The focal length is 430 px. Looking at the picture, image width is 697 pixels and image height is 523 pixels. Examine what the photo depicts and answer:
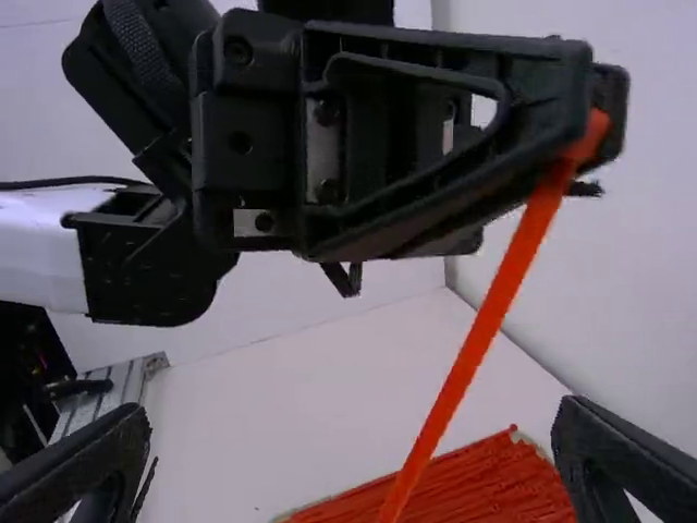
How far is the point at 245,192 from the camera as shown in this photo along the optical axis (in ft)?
0.41

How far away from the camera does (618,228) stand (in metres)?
0.54

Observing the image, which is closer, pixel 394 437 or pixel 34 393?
pixel 394 437

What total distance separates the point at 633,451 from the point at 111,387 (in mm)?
842

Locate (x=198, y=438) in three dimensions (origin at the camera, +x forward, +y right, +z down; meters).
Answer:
(0.663, -0.236, 0.269)

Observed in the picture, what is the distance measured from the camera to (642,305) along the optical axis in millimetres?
530

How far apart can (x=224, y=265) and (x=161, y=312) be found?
42mm

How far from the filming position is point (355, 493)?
21.31 inches

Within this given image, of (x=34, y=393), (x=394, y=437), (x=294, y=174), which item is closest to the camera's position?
(x=294, y=174)

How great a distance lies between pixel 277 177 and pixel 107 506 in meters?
0.09

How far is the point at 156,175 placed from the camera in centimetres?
19.3

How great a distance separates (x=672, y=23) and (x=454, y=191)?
0.51 meters

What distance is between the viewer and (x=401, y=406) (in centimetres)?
67.2

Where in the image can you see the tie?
[490,316]

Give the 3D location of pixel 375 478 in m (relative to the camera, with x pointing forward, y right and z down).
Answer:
(0.559, 0.033, 0.279)

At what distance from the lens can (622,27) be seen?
472mm

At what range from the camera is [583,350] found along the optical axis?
0.64m

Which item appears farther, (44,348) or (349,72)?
(44,348)
